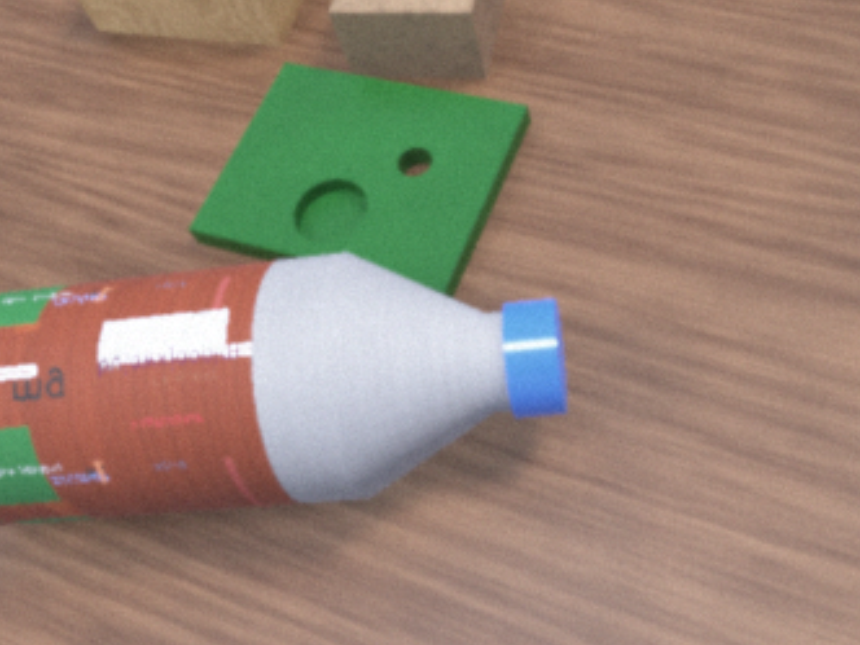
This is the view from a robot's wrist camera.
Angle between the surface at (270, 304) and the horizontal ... 9°
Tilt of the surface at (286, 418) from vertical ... 47°
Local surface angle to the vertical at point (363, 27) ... 1°
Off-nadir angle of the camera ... 32°
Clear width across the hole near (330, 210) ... 0.025 m
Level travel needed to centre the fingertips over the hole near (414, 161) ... 0.199 m
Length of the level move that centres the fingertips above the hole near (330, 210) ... 0.192 m
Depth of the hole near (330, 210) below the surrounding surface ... 0.006 m
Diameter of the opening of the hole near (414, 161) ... 0.012 m
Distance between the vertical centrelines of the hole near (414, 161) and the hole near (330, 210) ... 0.032 m
